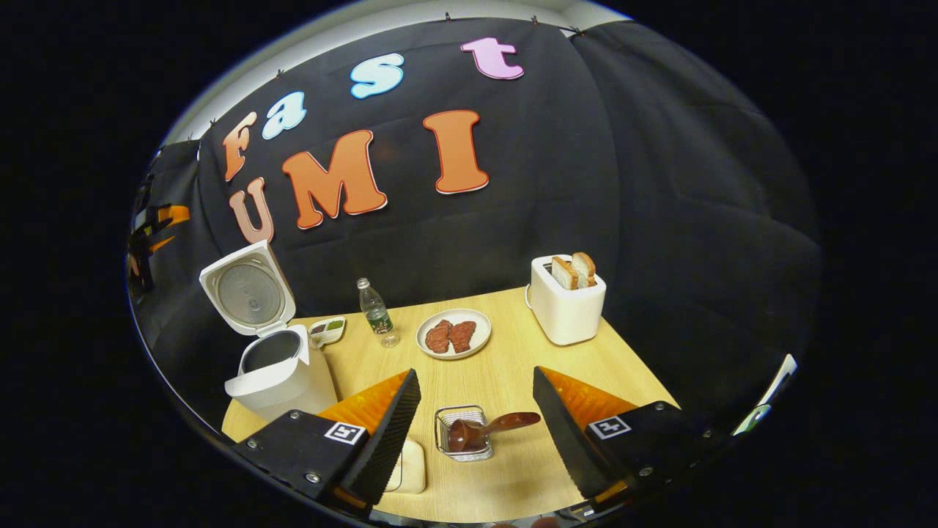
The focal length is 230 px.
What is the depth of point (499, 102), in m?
0.563
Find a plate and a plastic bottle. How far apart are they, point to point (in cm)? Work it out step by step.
Plate: at (457, 316), depth ≈ 69.0 cm
Plastic bottle: at (369, 299), depth ≈ 55.9 cm
Difference across the image ≈ 23.1 cm
Depth difference = 69.0 - 55.9 = 13.1 cm
Straight-line distance = sqrt(difference across the image^2 + depth difference^2) = sqrt(23.1^2 + 13.1^2) = 26.6 cm
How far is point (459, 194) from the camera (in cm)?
70.6
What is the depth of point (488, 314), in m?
0.693
